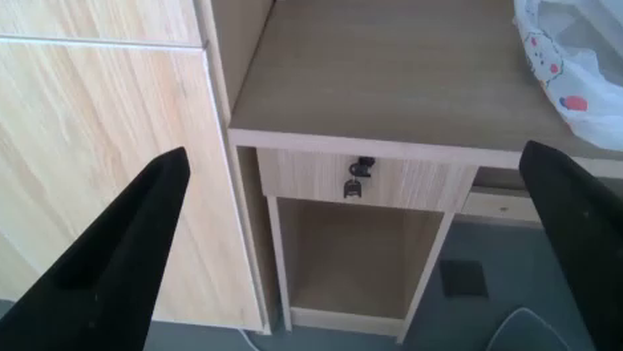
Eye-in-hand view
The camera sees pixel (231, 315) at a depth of eighty-nine centimetres.
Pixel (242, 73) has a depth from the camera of fifty-six centimetres.
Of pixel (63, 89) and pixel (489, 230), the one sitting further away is pixel (489, 230).
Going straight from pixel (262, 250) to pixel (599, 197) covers sixty-nine centimetres.
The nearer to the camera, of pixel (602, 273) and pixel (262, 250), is pixel (602, 273).
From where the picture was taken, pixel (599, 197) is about ten centimetres away.
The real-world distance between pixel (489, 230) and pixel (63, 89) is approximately one hundred six centimetres.
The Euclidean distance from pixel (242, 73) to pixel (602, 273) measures fifty-one centimetres.
